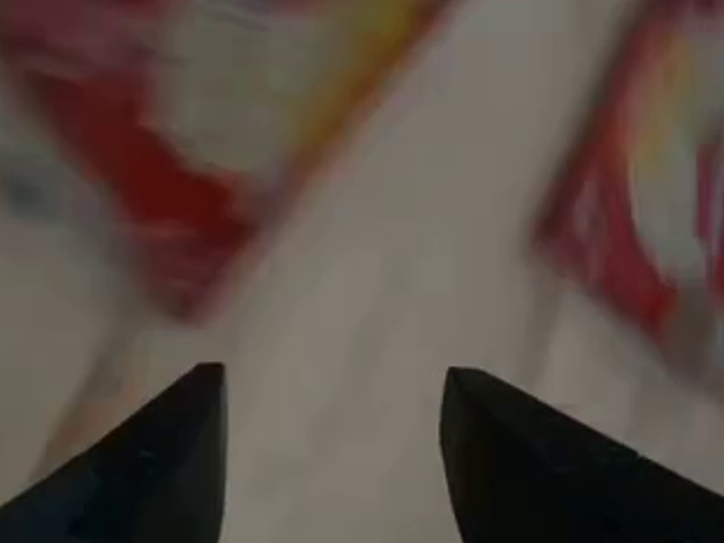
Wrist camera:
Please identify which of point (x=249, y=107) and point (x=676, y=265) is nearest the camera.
Point (x=249, y=107)
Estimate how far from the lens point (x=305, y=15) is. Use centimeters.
21.3 cm
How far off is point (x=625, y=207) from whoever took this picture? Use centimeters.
28.4 cm
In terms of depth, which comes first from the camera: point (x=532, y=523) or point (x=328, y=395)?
Point (x=532, y=523)
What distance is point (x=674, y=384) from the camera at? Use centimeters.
30.4 cm
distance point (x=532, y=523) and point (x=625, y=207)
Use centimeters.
22.5 cm
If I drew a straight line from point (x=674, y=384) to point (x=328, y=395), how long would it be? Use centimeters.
15.5 cm
